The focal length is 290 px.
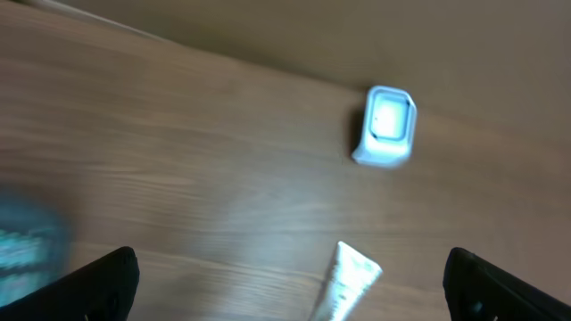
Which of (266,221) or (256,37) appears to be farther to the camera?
(256,37)

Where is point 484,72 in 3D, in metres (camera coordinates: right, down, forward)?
(0.363, -0.163, 0.526)

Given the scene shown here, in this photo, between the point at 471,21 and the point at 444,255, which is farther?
the point at 444,255

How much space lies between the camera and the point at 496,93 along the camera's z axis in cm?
57.4

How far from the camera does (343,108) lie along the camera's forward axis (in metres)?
0.598

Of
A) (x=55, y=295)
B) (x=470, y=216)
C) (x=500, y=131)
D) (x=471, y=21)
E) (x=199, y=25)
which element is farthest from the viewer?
(x=500, y=131)

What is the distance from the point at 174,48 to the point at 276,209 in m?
0.363

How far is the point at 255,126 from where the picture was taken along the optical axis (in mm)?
542

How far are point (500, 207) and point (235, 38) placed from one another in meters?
0.647

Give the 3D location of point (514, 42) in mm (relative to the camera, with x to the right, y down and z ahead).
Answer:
(361, -190, 455)

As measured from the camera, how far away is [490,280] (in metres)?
0.072

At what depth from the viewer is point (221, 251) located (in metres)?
0.462

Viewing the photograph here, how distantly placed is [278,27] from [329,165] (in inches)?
10.34

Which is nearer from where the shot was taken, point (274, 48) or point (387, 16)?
point (387, 16)

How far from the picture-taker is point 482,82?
552 millimetres

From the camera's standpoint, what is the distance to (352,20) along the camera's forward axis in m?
0.462

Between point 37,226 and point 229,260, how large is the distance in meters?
0.267

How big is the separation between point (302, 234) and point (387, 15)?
1.236 ft

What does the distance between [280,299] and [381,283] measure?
0.181 metres

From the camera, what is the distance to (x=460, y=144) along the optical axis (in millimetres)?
639

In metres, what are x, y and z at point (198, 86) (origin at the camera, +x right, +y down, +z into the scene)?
(-0.165, -0.141, 0.540)

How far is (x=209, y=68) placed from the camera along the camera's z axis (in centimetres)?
55.6

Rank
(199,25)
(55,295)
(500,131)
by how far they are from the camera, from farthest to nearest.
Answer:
(500,131) > (199,25) > (55,295)
